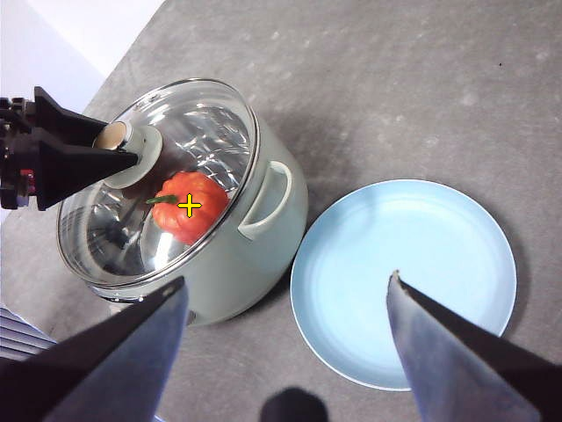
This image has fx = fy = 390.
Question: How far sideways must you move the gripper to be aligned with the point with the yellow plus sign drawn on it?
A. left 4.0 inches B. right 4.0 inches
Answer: A

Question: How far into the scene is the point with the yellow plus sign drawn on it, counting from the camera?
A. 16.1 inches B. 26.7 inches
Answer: A

